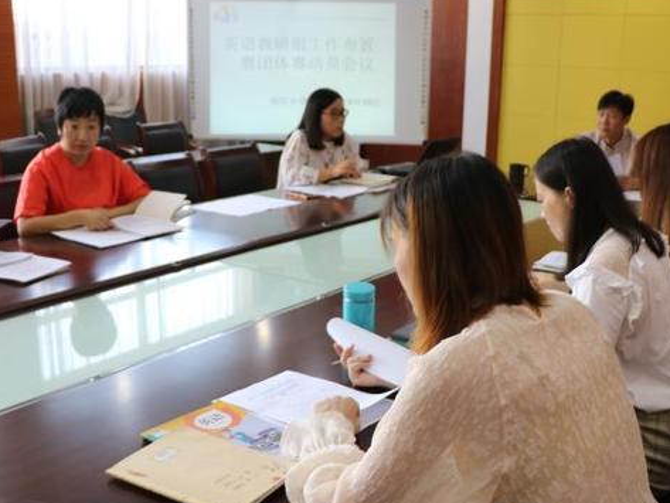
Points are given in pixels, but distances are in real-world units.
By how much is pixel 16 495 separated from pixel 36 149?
2891 millimetres

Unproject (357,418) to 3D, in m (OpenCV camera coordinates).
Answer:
(0.04, 0.28, 1.41)

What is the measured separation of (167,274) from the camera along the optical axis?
7.81ft

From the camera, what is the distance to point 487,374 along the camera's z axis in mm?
1023

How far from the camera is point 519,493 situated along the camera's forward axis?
1072mm

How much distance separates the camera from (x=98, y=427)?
4.68ft

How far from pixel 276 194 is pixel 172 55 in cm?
332

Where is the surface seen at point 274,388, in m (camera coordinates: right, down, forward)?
(-0.11, 0.25, 1.56)

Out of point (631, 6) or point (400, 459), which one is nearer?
point (400, 459)

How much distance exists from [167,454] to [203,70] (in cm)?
411

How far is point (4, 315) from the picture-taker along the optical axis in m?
1.98

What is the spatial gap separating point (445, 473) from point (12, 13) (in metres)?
5.06

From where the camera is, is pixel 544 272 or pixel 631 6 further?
pixel 631 6

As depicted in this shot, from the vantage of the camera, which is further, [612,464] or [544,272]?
[544,272]

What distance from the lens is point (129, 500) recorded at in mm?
1186

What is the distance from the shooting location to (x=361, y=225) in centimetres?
309

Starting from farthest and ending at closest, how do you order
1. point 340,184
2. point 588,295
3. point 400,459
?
point 340,184, point 588,295, point 400,459

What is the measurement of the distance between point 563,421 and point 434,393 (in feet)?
0.58

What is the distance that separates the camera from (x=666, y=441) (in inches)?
65.9

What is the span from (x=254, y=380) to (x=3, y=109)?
4.36 metres

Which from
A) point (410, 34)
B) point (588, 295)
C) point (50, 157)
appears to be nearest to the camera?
point (588, 295)

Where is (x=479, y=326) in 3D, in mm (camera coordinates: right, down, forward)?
(178, 92, 1056)

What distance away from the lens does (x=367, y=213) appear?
320 centimetres
